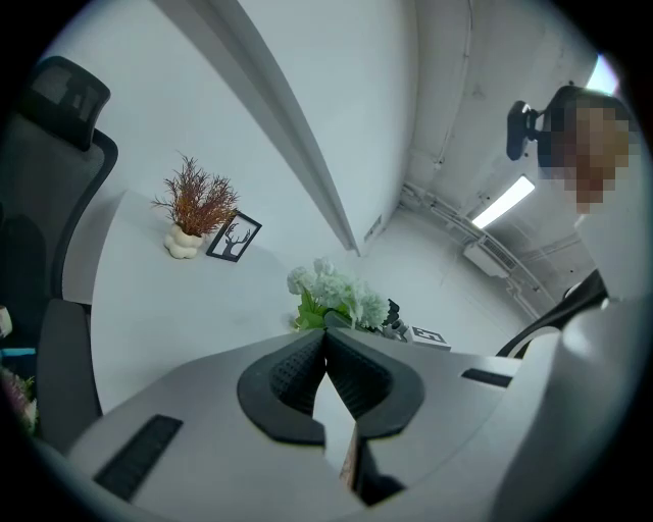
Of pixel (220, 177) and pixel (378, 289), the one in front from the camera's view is pixel (220, 177).
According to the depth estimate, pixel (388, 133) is 4 ft from the camera.
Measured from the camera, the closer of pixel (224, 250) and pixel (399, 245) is pixel (224, 250).
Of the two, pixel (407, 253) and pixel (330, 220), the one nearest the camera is pixel (330, 220).
